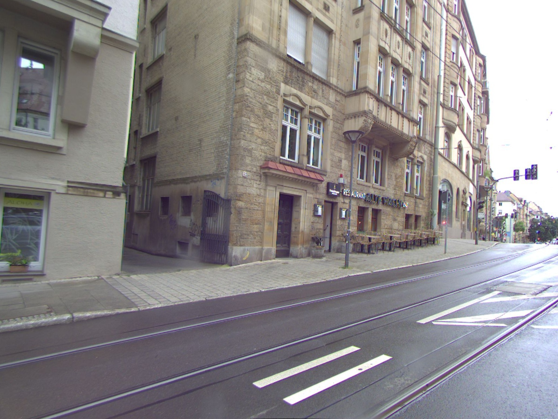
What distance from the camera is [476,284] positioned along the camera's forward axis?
7.98m

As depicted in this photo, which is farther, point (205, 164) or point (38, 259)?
point (205, 164)

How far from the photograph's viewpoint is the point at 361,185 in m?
16.1

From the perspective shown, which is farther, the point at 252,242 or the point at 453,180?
the point at 453,180

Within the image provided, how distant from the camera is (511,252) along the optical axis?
16190mm

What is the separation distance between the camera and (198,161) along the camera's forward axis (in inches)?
499

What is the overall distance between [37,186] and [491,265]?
42.8ft

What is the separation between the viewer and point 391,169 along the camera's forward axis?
18334 mm

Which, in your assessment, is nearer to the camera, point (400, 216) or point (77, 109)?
point (77, 109)

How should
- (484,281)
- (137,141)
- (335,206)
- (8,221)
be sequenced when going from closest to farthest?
(8,221)
(484,281)
(335,206)
(137,141)

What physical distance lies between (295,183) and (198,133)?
396 centimetres

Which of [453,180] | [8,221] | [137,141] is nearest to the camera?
[8,221]

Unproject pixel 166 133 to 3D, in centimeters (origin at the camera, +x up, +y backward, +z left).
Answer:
(312, -1499, 481)

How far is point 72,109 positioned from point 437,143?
2235cm

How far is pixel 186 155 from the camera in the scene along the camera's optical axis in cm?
1349

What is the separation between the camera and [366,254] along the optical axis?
13.8 m

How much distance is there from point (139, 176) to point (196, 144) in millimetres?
6395

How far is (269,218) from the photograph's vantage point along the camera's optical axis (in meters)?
11.8

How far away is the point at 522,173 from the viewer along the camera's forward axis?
3005 cm

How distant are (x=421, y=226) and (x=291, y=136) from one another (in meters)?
10.7

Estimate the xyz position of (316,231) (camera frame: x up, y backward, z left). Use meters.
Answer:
(-0.84, -13.58, -1.50)

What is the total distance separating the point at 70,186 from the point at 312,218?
8.29 m

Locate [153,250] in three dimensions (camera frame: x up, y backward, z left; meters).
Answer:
(-1.73, -15.06, 5.42)
